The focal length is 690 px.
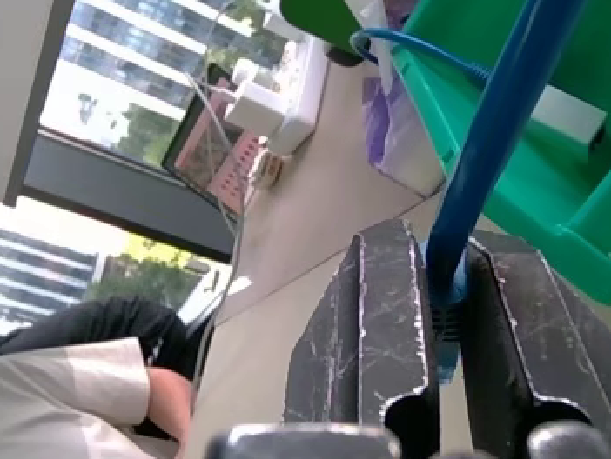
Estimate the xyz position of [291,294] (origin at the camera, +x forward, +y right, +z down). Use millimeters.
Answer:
(603, -11, 57)

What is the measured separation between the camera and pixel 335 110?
0.659 meters

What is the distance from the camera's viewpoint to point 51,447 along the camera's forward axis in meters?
0.932

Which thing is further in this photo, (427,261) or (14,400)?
(14,400)

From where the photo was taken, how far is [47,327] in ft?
3.729

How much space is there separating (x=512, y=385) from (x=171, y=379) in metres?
0.999

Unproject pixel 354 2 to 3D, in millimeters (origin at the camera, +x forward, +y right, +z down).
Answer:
(459, 33, -152)

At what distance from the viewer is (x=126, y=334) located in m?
1.150

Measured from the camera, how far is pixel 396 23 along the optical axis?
39.9cm

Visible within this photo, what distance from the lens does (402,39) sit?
0.334m

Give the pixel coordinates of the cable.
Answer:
(533, 61)

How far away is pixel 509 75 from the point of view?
71 millimetres

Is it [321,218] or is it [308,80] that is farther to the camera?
[308,80]

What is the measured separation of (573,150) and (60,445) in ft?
2.792

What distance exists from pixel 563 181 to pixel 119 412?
0.865 metres

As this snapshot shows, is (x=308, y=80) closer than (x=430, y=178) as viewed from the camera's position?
No

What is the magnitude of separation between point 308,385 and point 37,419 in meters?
0.980

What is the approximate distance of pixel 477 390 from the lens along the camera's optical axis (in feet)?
0.251
